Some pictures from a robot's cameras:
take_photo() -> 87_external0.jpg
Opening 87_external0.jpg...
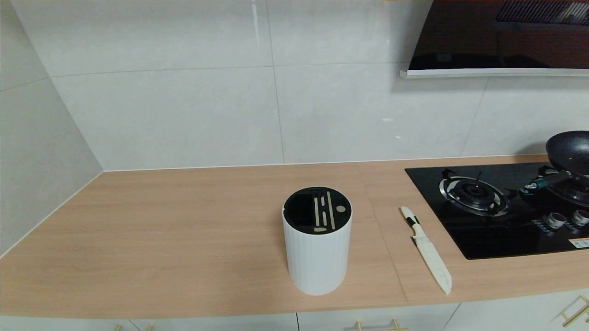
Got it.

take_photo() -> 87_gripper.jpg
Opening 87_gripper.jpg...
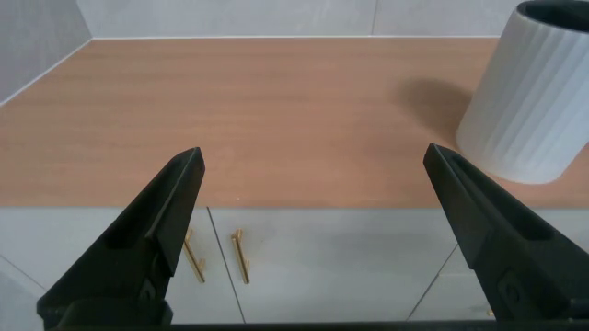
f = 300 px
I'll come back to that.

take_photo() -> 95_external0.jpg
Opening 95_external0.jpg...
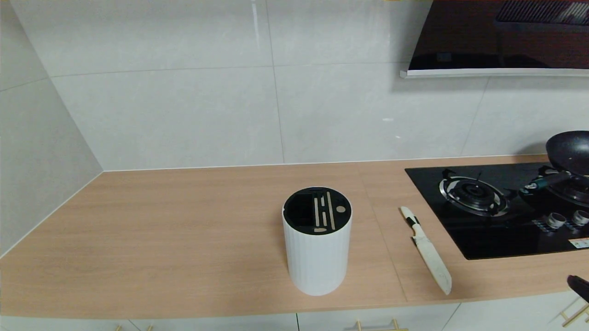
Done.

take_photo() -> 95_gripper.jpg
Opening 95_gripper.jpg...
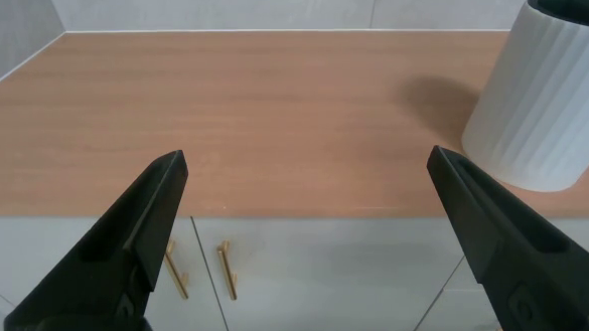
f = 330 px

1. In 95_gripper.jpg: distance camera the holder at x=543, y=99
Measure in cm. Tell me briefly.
Looks like 34.1 centimeters.
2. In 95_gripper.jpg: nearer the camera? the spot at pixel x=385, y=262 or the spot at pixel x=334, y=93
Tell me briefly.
The spot at pixel x=385, y=262 is in front.
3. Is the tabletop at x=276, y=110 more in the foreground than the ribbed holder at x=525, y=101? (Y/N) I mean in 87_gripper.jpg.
N.
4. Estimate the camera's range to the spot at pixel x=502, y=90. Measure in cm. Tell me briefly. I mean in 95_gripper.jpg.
Maybe 37.8 centimeters.
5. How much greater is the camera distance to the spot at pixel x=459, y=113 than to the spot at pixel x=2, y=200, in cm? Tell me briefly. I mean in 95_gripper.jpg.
About 15.1 centimeters further away.
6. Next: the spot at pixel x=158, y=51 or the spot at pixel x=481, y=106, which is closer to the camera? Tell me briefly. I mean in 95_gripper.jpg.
It's the spot at pixel x=481, y=106.
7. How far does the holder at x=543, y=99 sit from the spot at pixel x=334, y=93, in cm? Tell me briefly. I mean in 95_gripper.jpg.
It comes to 30.5 centimeters.
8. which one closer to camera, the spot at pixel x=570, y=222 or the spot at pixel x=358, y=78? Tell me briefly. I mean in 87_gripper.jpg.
The spot at pixel x=570, y=222, it seems.
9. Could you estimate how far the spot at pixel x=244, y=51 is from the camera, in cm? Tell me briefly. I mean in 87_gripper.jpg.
Roughly 72.5 centimeters.
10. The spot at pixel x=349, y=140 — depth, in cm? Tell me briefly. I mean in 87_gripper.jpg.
I'd say 46.1 centimeters.
